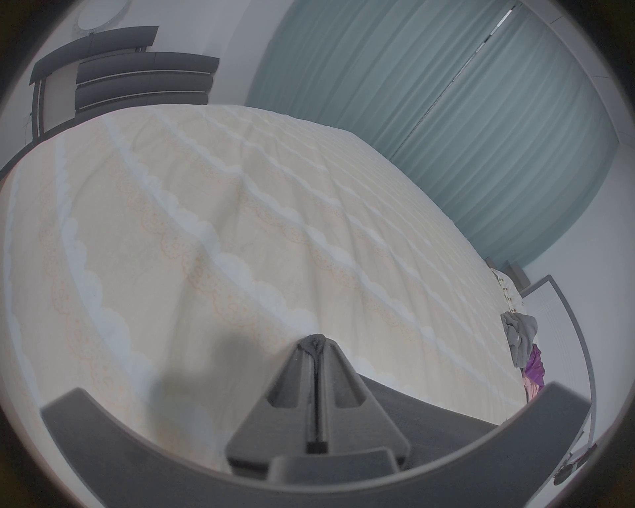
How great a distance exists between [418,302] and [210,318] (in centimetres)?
20.8

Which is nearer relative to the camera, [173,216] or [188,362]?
[188,362]

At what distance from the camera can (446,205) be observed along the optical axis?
1183 mm

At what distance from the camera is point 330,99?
44.93 inches

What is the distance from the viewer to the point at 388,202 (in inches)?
13.44

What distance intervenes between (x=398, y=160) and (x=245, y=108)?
49.32 inches

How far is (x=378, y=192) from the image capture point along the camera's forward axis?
348 mm

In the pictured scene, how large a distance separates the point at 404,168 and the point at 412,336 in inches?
56.42

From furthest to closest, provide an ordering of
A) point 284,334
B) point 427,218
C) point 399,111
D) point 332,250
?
1. point 399,111
2. point 427,218
3. point 332,250
4. point 284,334

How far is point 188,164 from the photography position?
13.3cm

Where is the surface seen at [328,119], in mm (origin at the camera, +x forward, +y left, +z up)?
(1243, -104, 1166)

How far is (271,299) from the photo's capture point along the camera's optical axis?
4.06 inches

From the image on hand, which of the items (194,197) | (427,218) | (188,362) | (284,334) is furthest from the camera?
(427,218)

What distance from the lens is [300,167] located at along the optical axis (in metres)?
0.236

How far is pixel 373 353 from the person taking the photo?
0.115 meters

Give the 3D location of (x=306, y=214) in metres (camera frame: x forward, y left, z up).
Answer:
(0.172, 0.010, 0.041)

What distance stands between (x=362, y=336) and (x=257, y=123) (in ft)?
1.277

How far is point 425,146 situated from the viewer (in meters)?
1.035

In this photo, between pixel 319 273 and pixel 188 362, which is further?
pixel 319 273

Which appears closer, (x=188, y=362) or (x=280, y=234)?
(x=188, y=362)

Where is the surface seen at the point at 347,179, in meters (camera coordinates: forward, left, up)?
(0.300, -0.058, 0.139)

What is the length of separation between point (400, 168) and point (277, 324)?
1501mm

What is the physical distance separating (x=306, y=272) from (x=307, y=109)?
1748 millimetres
